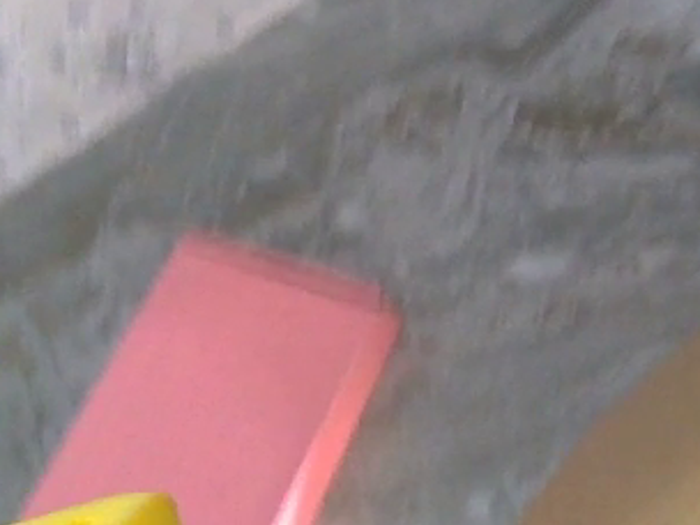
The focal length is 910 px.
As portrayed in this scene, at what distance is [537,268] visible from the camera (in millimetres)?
432

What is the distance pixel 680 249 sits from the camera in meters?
0.403

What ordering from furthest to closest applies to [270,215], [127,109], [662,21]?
[127,109]
[270,215]
[662,21]

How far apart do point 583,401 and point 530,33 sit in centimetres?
21.5

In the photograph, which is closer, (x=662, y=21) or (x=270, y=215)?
(x=662, y=21)

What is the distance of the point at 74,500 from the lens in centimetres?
45.5

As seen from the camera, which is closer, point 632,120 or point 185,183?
point 632,120

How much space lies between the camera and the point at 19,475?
0.515 meters

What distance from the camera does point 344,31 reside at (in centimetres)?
55.5

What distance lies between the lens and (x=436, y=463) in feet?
1.360

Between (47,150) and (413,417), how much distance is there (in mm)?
315

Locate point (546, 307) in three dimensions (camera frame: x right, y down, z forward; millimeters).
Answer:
(93, 21, 422)

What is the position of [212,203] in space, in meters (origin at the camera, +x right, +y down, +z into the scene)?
(-0.077, -0.035, 0.539)

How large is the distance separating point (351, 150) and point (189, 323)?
0.421 ft

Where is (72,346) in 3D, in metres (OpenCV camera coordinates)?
(-0.152, 0.046, 0.538)

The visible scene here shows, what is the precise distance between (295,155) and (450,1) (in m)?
0.130

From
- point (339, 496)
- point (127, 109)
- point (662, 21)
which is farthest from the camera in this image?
point (127, 109)

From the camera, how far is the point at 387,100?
517 millimetres

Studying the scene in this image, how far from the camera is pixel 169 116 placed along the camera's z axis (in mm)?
586

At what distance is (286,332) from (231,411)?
4.3cm

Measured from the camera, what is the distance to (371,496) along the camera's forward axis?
421 mm

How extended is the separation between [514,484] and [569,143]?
173 mm

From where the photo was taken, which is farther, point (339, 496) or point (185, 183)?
point (185, 183)
